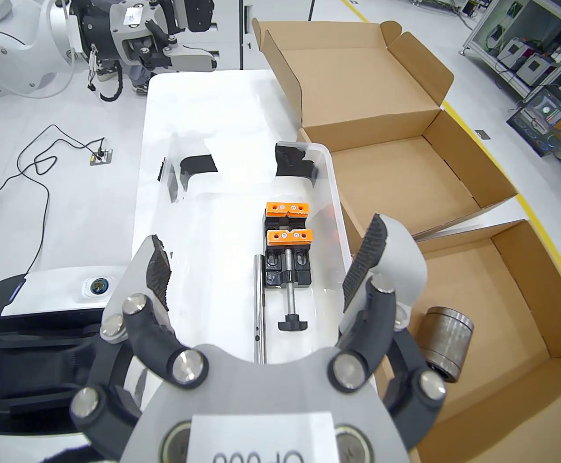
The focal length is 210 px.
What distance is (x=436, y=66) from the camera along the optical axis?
0.387 metres

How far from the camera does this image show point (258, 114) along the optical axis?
1.389 ft

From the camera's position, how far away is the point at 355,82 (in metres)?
0.395

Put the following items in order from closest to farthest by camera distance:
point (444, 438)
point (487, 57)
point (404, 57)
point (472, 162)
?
point (444, 438) < point (472, 162) < point (404, 57) < point (487, 57)

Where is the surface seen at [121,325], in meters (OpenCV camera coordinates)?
(-0.057, 0.034, 0.075)

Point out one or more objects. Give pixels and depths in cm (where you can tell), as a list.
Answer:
- short metal cylinder [446,342]: 23.4 cm
- black vise [275,267]: 27.7 cm
- box [482,281]: 32.4 cm
- slim steel rod [258,302]: 26.6 cm
- clear plastic tray [336,206]
- brown cardboard boxes [397,173]: 39.9 cm

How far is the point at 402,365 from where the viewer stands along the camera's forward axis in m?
0.077

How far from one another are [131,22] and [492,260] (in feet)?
1.959

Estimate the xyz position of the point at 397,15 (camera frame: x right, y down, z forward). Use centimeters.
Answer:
(160.7, -294.4, 262.0)

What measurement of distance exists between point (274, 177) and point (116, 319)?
0.316 meters

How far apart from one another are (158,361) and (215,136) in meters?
0.400

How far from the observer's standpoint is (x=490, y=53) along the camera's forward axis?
217.4 cm

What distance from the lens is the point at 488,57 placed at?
2.149 m

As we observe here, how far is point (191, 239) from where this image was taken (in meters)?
0.298

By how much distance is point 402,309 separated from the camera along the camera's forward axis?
0.277 ft

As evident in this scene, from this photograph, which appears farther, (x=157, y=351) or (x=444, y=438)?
(x=444, y=438)

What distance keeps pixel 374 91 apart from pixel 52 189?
61.07 inches

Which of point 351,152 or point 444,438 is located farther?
point 351,152
